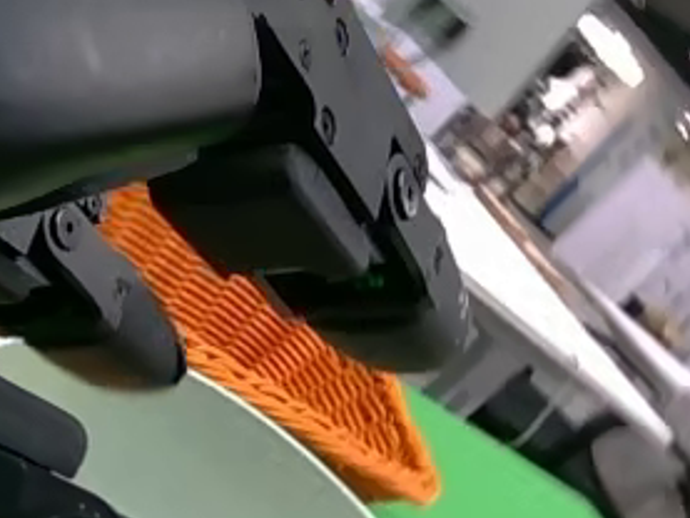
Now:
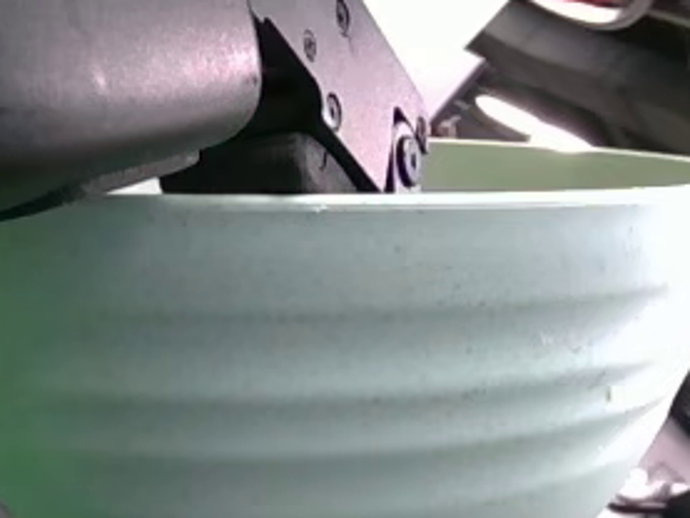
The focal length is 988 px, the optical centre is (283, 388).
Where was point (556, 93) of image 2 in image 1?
out of view
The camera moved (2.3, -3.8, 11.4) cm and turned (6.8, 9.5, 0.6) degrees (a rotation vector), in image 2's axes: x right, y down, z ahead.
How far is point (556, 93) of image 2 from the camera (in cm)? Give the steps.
Match in image 1: out of view, so can't triangulate
Depth ≈ 523.5 cm
